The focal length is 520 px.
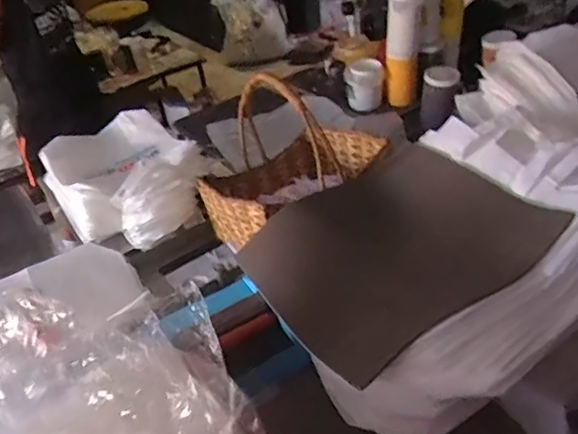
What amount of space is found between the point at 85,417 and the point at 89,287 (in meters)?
0.59

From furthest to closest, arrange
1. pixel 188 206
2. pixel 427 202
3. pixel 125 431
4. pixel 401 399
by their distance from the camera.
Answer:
pixel 188 206 > pixel 427 202 > pixel 401 399 > pixel 125 431

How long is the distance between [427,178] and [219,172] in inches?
28.86

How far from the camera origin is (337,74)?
1692mm

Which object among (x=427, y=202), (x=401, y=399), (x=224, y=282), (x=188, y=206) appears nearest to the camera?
(x=401, y=399)

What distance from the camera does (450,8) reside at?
4.932ft

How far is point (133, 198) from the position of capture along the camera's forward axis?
112.0cm

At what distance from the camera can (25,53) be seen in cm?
183.9

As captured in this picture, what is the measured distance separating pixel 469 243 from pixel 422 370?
308mm

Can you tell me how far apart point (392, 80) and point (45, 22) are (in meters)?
1.23

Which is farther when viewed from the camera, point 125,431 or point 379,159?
point 379,159

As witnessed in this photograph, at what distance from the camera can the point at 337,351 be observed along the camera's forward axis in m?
0.73

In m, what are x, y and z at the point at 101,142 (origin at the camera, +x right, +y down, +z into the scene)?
(-0.543, -0.215, 1.494)

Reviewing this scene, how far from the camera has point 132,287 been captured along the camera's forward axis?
1.11 m

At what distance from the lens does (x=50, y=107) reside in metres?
1.94

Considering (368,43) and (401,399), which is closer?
(401,399)

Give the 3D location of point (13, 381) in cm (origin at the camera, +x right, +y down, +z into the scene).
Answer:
(-29.2, 17.4, 54.7)

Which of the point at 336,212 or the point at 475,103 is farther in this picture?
the point at 475,103

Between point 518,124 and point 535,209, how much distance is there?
19.1 cm

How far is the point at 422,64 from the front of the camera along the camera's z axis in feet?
4.97

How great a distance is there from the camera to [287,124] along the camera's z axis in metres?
1.45

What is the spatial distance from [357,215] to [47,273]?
2.112 ft

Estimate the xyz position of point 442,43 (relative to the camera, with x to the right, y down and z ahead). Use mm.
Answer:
(447, -506, 1516)
